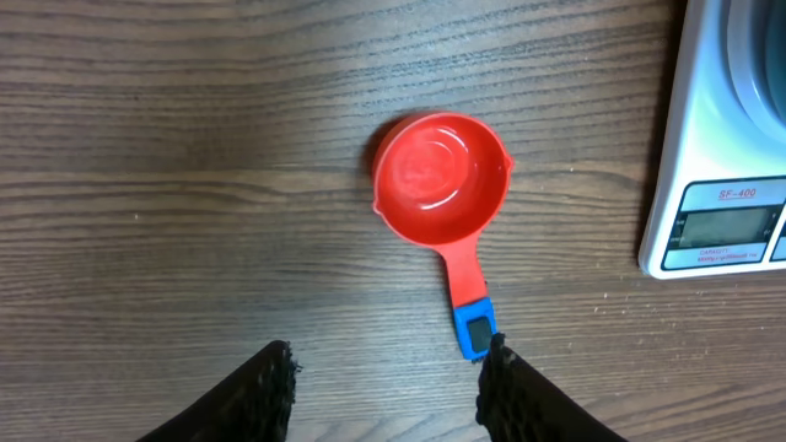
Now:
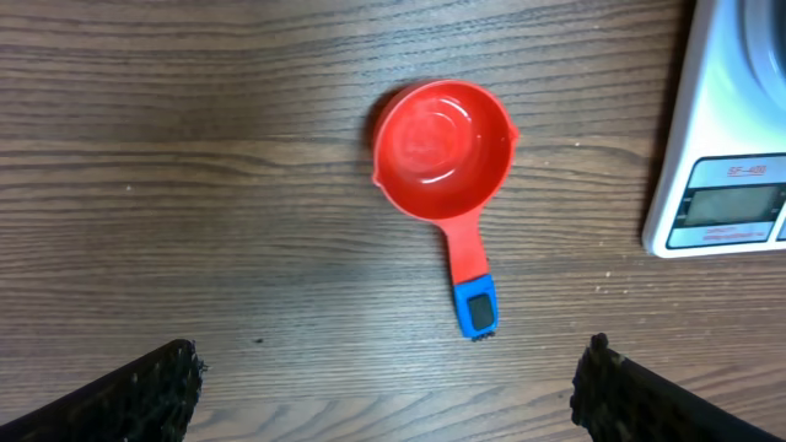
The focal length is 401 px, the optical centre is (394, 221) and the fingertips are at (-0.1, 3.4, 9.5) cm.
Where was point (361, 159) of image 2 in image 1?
[361, 186]
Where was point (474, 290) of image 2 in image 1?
[474, 313]
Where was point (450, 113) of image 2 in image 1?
[447, 142]
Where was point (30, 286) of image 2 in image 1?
[38, 313]
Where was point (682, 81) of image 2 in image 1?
[671, 109]
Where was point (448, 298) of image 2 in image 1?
[448, 321]
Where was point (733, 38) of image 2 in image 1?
[718, 67]
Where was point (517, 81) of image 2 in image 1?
[512, 110]
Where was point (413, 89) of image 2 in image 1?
[412, 120]
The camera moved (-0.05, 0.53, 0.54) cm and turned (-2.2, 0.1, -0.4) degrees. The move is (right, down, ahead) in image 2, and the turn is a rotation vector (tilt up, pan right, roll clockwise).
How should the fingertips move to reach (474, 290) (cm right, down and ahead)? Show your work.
Same point in image 1: (474, 313)
Lens distortion: small
With the camera's turn undone = (474, 313) rotated by (2.2, -0.1, 0.4) degrees = (472, 297)
Disparity in y = 297 - 290 = 7 px, too small to triangulate
Depth: about 21.7 cm
Right of the camera = (x - centre x) * depth / focal length = (474 - 394) * 21.7 / 401 = 4.3 cm
Down from the camera = (y - centre y) * depth / focal length = (290 - 221) * 21.7 / 401 = 3.7 cm
From the fingertips = (right, down, depth) - fingertips = (4.3, 3.7, 21.7) - (-0.1, 3.4, 9.5) = (4.4, 0.3, 12.2) cm
Is that point where the fingertips would close? no
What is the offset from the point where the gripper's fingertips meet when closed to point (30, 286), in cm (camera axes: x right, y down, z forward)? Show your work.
Same point in image 1: (38, 313)
Lens distortion: small
With the camera's turn undone = (38, 313) rotated by (2.2, -0.1, 0.4) degrees = (39, 295)
Disparity in x = 39 - 30 = 9 px, too small to triangulate
Depth: about 20.1 cm
Right of the camera: about -18.5 cm
Down from the camera: about 3.3 cm
From the fingertips = (right, down, depth) - fingertips = (-18.5, 3.3, 20.1) - (-0.1, 3.4, 9.5) = (-18.4, -0.1, 10.6) cm
Is that point where the fingertips would close? no
